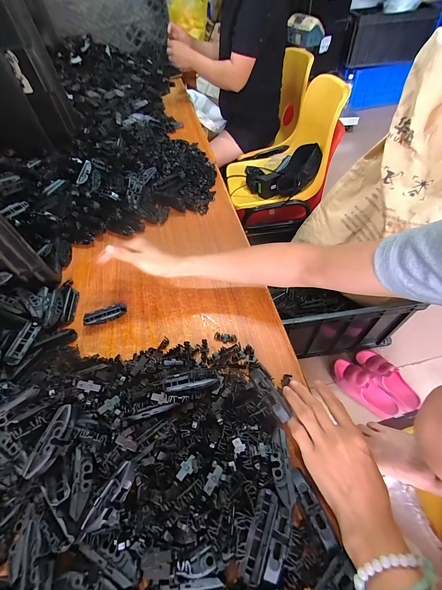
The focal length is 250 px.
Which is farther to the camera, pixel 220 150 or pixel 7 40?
pixel 220 150

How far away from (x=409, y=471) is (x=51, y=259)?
76.2 centimetres

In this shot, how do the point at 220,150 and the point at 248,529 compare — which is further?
the point at 220,150

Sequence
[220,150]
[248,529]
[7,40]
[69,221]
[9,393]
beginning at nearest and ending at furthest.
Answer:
[248,529] < [9,393] < [69,221] < [7,40] < [220,150]

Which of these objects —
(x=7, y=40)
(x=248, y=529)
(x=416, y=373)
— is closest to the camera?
(x=248, y=529)

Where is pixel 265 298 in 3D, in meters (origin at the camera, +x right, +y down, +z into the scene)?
(0.077, 0.006, 0.436)

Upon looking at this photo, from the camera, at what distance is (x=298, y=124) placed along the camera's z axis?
3.114 feet

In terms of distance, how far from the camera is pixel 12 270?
1.428ft

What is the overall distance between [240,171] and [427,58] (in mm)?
645

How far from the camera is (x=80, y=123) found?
2.698ft

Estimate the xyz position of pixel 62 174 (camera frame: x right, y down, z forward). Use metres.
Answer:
(-0.419, -0.319, 0.662)

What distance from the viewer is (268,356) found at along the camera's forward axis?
369 mm

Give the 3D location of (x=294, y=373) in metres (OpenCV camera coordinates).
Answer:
(0.101, 0.109, 0.348)

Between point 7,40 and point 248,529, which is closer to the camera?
point 248,529

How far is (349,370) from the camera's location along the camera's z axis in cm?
89.7

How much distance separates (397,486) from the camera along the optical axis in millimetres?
440

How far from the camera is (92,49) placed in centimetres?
107.6

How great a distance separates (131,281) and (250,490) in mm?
378

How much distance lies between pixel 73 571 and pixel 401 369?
3.609ft

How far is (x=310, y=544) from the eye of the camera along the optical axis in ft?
0.807

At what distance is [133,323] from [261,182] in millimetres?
731

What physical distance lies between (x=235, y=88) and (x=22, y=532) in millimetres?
1335

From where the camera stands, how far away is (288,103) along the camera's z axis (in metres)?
1.194
